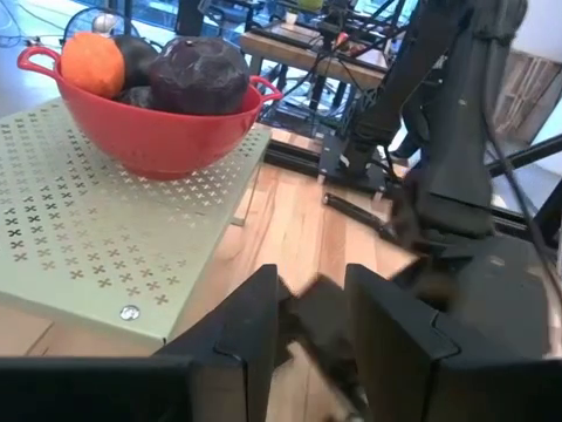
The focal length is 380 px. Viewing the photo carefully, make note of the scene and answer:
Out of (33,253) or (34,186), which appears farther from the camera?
(34,186)

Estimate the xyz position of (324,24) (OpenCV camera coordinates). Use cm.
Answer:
(20.7, -88.2, 178.8)

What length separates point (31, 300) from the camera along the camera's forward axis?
0.609 feet

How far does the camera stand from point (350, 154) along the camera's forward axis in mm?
674

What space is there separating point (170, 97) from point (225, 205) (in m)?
0.094

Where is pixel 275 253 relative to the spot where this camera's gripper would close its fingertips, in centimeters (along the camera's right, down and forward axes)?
(-1.7, 3.4, 37.4)

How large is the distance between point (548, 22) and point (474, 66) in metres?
4.784

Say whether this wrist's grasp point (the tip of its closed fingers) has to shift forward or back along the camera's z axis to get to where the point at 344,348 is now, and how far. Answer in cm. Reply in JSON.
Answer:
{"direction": "forward", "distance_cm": 12.9}

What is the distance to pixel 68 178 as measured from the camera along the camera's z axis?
27.7 cm

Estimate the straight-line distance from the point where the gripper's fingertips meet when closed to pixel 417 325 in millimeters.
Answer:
43

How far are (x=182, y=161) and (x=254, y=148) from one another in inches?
5.61

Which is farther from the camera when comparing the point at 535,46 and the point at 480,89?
the point at 535,46

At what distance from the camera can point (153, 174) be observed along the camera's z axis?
29.5cm

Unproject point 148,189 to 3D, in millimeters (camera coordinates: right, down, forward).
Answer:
(-102, -17, 292)

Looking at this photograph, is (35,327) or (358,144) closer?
(35,327)

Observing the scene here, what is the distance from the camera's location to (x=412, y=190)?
1.000 feet

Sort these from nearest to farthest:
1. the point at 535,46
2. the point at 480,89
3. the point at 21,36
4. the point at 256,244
the point at 480,89 < the point at 256,244 < the point at 21,36 < the point at 535,46

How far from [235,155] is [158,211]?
0.431 feet

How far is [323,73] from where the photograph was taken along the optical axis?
5.908 ft

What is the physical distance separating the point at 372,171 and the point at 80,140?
0.512 meters

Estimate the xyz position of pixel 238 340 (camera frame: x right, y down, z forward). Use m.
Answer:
(-0.007, 0.021, 0.062)

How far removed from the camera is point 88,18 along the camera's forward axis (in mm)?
3082

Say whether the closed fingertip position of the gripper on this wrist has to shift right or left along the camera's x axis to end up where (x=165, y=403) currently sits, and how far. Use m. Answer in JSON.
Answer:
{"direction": "left", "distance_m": 0.021}

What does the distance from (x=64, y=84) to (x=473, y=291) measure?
0.277m

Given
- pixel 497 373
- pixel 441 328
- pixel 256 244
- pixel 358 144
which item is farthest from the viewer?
pixel 358 144

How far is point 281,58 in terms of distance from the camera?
71.56 inches

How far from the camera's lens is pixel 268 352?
7.9cm
